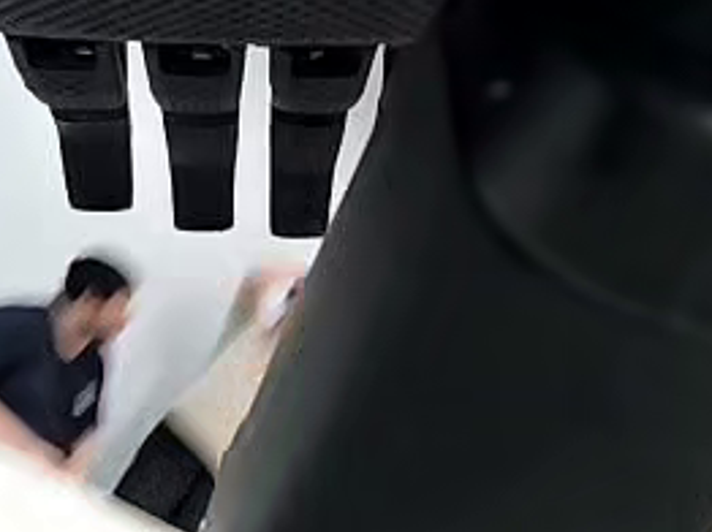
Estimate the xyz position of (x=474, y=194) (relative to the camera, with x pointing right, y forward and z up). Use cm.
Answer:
(0.7, 5.1, 0.4)

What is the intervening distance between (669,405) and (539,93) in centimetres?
2.1

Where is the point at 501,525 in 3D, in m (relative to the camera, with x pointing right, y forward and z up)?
(0.010, 0.059, -0.018)

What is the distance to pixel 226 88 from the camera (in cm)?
13.3

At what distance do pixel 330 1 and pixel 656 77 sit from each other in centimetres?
3.1

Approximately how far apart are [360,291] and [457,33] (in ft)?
0.06

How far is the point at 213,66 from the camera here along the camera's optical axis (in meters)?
0.13

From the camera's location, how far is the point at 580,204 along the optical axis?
0.163 feet

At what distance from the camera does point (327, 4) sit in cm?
7.0

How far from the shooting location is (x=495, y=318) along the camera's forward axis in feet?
0.17

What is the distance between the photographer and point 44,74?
0.12m

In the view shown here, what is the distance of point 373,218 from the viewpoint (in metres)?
0.06

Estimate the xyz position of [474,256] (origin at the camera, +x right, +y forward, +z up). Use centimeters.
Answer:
(0.7, 5.2, 0.1)

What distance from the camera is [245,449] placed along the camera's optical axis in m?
0.07

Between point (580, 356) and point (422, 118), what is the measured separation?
0.059 feet

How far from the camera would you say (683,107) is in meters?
0.05
